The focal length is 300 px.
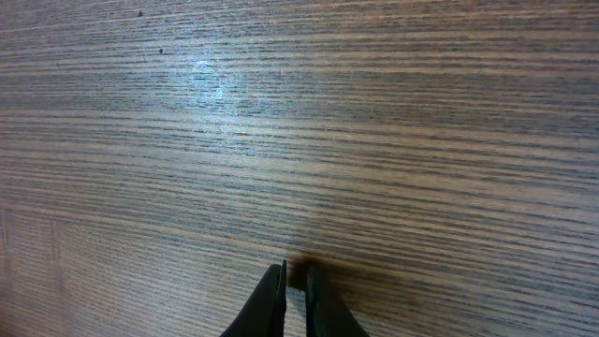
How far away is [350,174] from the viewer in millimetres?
89

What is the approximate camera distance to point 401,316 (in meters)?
0.09

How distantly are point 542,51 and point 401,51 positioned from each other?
3.2 centimetres

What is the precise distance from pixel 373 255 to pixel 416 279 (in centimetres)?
1.4

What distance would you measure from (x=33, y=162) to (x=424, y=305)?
6.50 inches

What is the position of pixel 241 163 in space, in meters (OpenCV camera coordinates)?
(-0.018, -0.001, 0.100)

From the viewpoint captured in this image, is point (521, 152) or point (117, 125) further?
point (117, 125)

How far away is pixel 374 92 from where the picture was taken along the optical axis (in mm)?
84

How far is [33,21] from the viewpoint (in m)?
0.12

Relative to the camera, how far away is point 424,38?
0.08 m

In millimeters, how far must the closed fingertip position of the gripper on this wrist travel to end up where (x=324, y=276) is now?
15

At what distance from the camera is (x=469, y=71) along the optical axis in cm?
7.6

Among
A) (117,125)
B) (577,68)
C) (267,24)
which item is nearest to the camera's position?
(577,68)

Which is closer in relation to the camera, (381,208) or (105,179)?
(381,208)

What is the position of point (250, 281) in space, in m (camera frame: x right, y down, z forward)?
(-0.016, 0.040, 0.105)

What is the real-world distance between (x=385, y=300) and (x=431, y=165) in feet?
0.14

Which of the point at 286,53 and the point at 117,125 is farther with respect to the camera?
the point at 117,125

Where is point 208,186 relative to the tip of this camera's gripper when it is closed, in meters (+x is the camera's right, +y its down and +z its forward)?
(-0.030, -0.028, 0.010)

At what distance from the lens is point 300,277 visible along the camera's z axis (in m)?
0.10

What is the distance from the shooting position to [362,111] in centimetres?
8.5

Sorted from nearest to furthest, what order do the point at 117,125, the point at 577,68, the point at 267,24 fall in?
the point at 577,68 → the point at 267,24 → the point at 117,125

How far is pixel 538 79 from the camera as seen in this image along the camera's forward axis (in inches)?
2.82

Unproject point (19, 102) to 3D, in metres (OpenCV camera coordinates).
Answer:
(-0.119, -0.028, 0.129)

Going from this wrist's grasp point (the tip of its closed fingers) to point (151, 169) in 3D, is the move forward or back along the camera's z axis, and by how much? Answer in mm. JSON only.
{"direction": "forward", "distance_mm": 17}

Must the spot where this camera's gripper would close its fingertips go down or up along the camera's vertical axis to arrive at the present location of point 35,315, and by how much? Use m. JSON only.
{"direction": "down", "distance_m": 0.038}

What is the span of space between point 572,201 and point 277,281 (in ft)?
0.25

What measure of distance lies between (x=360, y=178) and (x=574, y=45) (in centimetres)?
5.8
